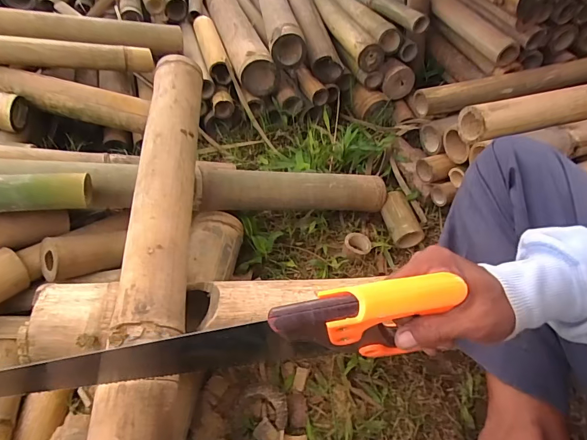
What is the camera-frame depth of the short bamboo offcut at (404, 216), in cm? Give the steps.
Opposite edges: (387, 193), (414, 246)
Real size across the view ≈ 11.4 cm
Size in pixels = sqrt((414 - 387)^2 + (246 - 193)^2) = 59 px
Focal length ≈ 380 px
Depth = focal length * real size / size in pixels = 380 * 11.4 / 59 = 73.4 cm
